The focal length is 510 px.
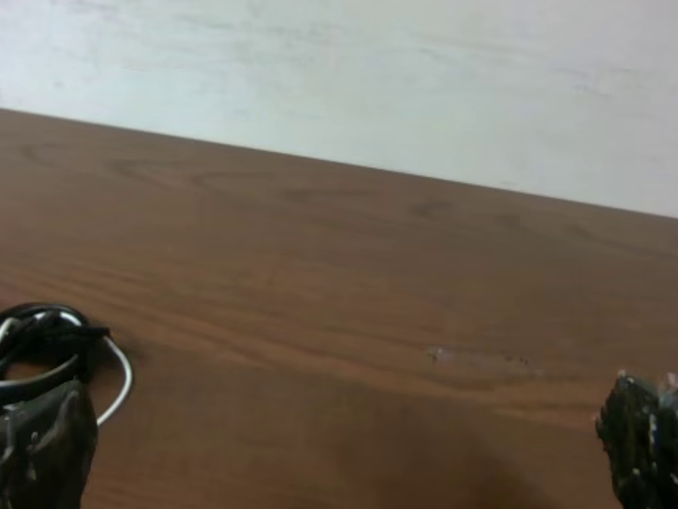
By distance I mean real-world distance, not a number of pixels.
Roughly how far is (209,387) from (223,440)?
0.040 m

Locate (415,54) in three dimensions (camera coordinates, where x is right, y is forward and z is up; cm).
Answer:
(7.9, 52.1, 20.7)

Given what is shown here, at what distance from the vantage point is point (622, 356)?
370 millimetres

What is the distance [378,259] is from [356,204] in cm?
9.9

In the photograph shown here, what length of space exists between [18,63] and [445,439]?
63.5 centimetres

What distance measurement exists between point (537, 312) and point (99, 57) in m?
0.541

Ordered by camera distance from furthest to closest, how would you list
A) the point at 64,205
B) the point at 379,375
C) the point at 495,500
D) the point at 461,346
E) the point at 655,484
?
the point at 64,205 > the point at 461,346 > the point at 379,375 > the point at 495,500 > the point at 655,484

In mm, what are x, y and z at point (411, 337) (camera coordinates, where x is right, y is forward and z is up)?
(51, 363, -59)

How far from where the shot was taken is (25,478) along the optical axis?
75 millimetres

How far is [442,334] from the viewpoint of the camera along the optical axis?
0.370m

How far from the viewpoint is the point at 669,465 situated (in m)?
0.078

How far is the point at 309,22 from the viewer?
52.1 centimetres

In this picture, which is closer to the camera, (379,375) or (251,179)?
(379,375)

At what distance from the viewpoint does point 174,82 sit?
57.8 centimetres

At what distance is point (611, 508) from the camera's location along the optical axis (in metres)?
0.267

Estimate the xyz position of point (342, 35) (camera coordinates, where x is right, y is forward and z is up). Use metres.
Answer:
(0.003, 0.522, 0.227)

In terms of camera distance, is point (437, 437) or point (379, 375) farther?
point (379, 375)

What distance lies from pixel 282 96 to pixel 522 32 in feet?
0.846

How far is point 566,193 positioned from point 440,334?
0.308 meters

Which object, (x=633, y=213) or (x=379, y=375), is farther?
(x=633, y=213)

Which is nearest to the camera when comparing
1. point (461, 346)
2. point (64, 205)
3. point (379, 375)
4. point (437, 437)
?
point (437, 437)

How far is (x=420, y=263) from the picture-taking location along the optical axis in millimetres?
444

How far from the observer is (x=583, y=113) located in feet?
1.744
